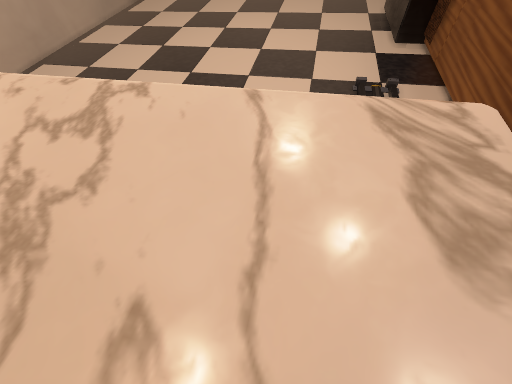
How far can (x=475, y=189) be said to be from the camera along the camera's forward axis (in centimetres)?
17.0

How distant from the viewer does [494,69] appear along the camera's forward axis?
1219 millimetres

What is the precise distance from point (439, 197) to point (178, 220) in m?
0.182

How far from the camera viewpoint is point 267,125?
0.227 metres

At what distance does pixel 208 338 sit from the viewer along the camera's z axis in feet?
0.402

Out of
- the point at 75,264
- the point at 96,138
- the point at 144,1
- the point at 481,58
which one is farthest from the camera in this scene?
the point at 144,1

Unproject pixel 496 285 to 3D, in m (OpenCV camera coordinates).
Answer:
(0.130, 0.051, 0.131)

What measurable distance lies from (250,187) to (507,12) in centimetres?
182.1

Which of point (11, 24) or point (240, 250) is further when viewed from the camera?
point (11, 24)

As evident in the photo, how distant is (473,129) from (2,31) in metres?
3.227

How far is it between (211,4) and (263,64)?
1.877 metres

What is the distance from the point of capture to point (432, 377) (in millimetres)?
109

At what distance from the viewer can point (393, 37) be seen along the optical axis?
2.196 metres

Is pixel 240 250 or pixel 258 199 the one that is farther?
pixel 258 199

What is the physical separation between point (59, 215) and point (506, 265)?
289 mm

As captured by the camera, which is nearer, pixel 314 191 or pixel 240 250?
pixel 240 250

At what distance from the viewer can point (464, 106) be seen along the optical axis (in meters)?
0.229

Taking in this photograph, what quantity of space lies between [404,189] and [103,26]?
12.527ft

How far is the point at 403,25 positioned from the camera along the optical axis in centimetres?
203.6

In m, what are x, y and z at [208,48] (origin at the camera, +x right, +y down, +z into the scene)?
(-0.453, -1.369, 2.300)

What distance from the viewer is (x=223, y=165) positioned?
0.198 metres

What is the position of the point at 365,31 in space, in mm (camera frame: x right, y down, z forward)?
(1066, -1563, 2348)

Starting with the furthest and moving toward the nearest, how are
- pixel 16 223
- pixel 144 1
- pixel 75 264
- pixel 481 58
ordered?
1. pixel 144 1
2. pixel 481 58
3. pixel 16 223
4. pixel 75 264
